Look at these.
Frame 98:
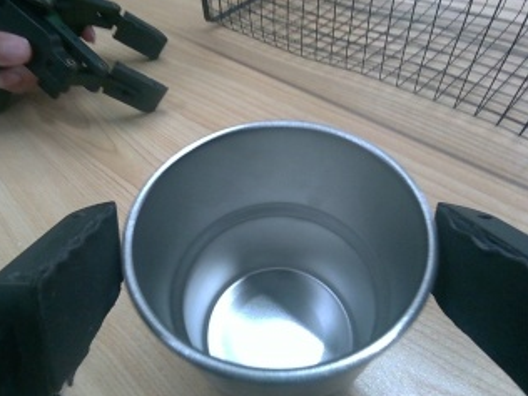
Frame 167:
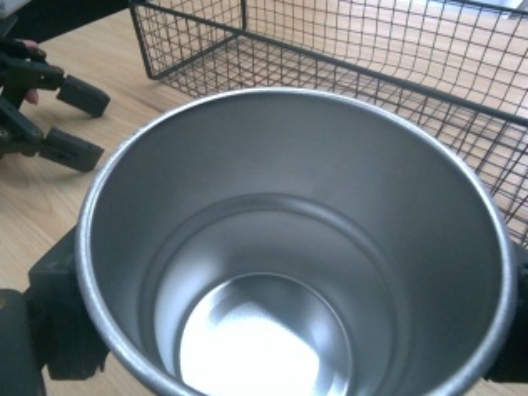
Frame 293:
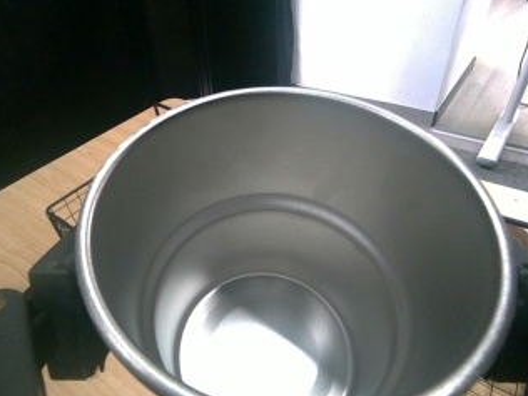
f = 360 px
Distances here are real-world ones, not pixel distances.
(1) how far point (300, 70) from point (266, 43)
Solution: Approximately 32.2 cm.
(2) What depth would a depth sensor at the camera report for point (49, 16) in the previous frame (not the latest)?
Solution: 105.8 cm from the camera.
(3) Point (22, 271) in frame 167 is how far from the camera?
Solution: It's 21.1 cm away.
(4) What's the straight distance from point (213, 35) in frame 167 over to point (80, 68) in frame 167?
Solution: About 15.9 cm apart.
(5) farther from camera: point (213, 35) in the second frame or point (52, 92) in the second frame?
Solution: The farther one is point (213, 35) in the second frame.
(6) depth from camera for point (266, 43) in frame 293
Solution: 183.4 cm or so.
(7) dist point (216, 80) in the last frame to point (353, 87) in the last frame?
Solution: roughly 73.3 cm
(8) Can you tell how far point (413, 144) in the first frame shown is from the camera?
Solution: Its depth is about 22.3 cm.
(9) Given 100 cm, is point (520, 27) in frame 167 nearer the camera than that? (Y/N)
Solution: Y
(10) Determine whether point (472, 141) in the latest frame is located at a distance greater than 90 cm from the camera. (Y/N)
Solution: Y
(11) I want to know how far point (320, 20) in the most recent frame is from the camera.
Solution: Approximately 186.7 cm.
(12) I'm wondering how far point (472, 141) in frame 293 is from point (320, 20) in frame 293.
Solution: Around 93.8 cm, point to point.
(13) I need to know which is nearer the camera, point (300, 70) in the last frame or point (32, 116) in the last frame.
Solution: Looks like point (32, 116) in the last frame.
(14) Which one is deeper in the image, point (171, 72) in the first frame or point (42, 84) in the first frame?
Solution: I'd go with point (171, 72) in the first frame.
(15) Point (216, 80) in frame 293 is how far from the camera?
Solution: Close to 175.5 cm.
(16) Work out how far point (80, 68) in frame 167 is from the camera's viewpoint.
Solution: Roughly 39.8 cm.
